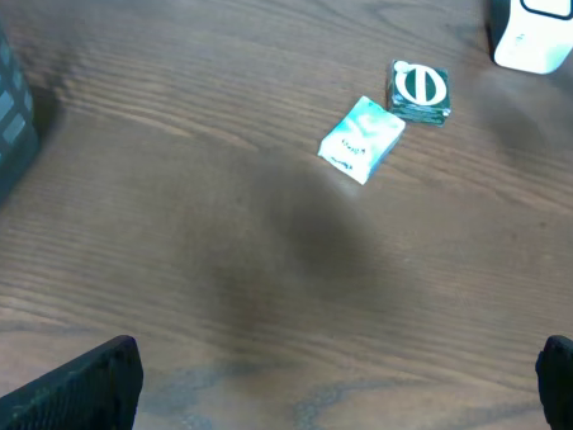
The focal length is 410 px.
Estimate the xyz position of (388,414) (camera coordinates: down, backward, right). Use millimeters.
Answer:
(147, -296, 76)

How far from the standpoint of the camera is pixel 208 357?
30.7cm

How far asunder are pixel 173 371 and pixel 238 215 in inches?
5.15

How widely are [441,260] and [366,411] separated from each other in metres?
0.144

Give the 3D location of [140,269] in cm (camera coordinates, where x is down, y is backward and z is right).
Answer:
(4.2, -33.2, -11.1)

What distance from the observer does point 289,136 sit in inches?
15.81

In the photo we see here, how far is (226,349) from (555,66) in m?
0.494

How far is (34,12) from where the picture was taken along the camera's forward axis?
17.47 inches

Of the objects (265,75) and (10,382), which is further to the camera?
(265,75)

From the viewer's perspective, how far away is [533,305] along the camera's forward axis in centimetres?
34.3

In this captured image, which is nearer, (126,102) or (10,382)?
(10,382)

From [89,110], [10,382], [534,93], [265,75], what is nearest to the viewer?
[10,382]

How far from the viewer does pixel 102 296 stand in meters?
0.321

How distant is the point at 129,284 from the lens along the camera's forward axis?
0.326 metres

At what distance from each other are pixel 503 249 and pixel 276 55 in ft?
1.012

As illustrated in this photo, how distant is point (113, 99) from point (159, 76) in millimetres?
49

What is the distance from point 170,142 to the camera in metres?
0.387

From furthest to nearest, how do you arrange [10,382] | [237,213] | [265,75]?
[265,75] > [237,213] > [10,382]

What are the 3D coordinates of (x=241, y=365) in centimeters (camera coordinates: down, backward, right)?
(11.0, -30.5, -3.2)

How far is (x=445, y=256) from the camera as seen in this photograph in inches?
14.05

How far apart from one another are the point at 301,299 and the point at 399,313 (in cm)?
8.3

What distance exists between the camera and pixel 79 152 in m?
0.374

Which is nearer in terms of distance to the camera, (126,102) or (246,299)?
(246,299)
